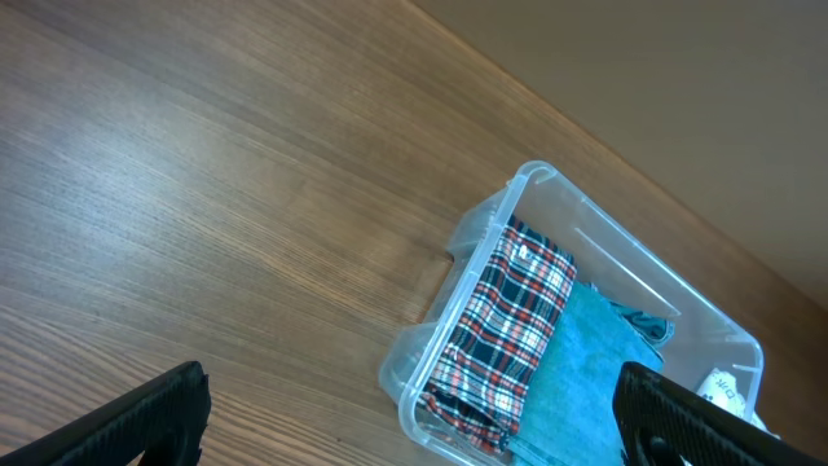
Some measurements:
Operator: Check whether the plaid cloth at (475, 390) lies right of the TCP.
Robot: Yes.
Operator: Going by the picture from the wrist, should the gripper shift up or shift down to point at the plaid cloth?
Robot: Down.
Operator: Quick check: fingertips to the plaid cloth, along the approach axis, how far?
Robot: 9.2 inches.
